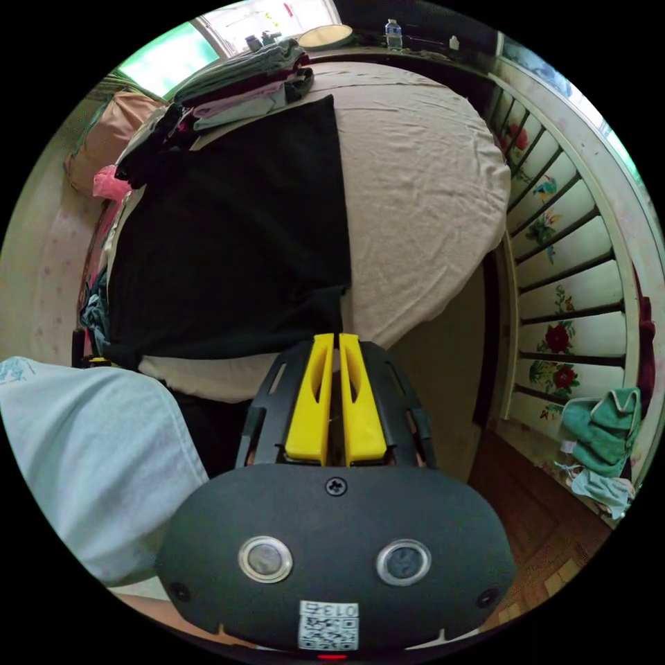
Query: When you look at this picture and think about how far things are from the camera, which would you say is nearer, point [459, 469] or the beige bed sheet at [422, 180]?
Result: The beige bed sheet at [422, 180]
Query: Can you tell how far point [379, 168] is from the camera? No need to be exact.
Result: 25 centimeters
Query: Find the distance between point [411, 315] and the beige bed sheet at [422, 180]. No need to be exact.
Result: 24 centimeters
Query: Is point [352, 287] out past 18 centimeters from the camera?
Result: Yes
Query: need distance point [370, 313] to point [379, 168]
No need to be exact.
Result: 26 centimeters
